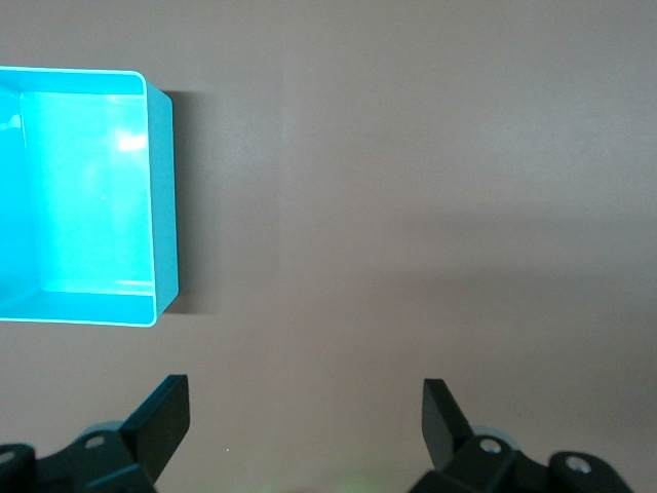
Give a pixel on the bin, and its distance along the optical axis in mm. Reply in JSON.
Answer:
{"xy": [164, 195], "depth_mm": 562}

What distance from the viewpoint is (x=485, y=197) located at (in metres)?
0.59

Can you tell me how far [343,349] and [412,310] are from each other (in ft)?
0.42

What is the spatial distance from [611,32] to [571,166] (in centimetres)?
18.5

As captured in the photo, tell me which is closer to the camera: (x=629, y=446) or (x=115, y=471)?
(x=115, y=471)

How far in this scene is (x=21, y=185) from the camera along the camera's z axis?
0.59 meters

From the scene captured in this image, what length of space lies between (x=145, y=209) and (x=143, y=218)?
0.049 feet

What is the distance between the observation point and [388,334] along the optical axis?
2.097ft

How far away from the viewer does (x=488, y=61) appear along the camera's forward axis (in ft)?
1.83

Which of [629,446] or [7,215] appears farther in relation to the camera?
[629,446]

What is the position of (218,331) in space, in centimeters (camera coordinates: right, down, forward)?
(-18.4, 13.0, 64.3)

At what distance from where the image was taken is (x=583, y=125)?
0.57 metres

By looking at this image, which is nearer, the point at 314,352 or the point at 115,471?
the point at 115,471

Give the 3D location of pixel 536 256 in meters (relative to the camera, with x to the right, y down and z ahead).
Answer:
(0.316, 0.008, 0.611)

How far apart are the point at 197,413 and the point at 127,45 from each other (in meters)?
0.58

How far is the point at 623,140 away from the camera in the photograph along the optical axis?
0.58 metres

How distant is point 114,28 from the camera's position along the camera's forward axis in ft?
1.82

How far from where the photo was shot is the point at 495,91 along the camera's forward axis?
56.6 cm
